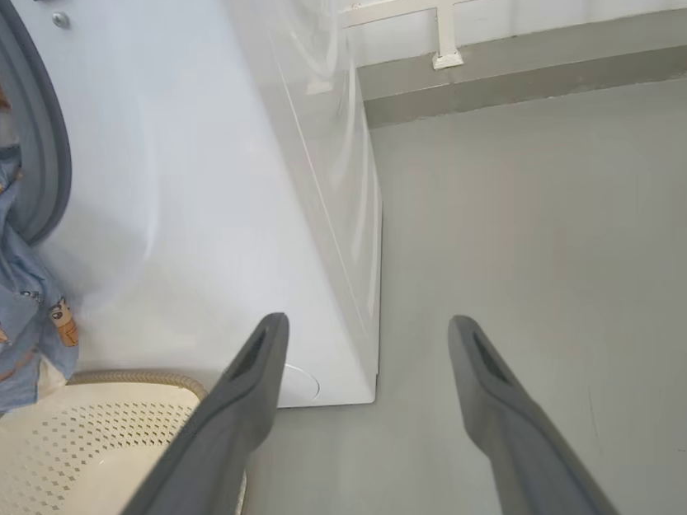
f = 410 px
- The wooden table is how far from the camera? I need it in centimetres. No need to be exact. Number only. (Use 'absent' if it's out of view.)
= absent
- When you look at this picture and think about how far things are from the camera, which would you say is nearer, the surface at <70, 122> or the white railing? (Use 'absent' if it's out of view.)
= surface at <70, 122>
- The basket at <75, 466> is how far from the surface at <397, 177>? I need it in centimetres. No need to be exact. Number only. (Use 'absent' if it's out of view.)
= 63
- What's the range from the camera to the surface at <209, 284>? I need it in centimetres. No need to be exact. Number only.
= 31
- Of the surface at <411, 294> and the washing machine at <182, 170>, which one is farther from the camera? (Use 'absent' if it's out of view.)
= surface at <411, 294>
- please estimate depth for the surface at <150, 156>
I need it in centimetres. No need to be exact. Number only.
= 24
